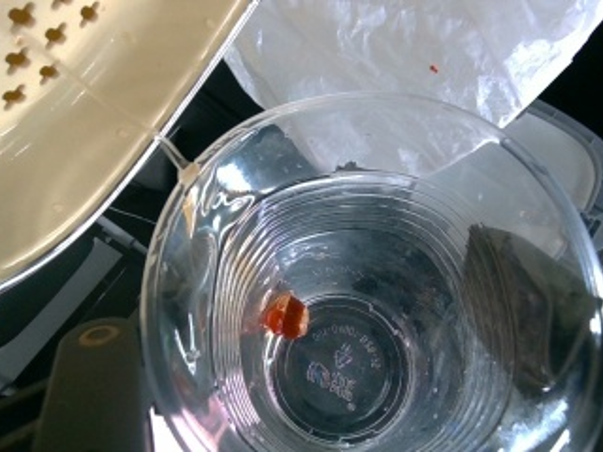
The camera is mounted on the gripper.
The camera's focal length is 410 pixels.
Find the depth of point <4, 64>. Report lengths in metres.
0.109 metres

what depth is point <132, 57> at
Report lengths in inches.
5.3 inches

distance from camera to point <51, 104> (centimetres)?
13.0 centimetres

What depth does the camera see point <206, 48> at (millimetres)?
136 millimetres

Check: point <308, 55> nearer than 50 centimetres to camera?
Yes

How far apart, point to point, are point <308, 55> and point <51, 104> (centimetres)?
13.9 centimetres

